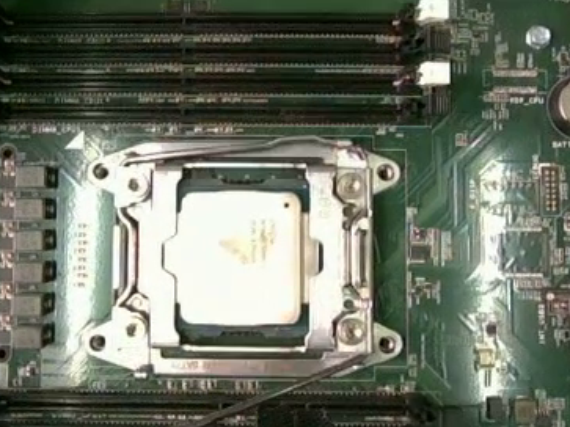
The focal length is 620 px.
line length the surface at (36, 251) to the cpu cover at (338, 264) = 0.098m
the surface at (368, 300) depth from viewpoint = 0.200m
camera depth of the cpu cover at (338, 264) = 0.199m
